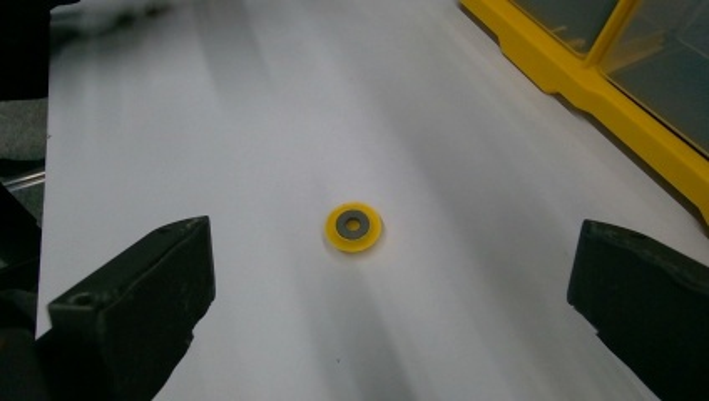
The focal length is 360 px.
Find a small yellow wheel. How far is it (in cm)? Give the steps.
Location: (353, 224)
Edges: (325, 227), (382, 227)
Apparent size = 382 - 325 = 57 px
Actual size ~ 3.0 cm
Depth = focal length * actual size / apparent size = 360 * 3.0 / 57 = 18.9 cm
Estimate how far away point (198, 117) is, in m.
0.251
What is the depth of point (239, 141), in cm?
23.7
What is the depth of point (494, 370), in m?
0.158
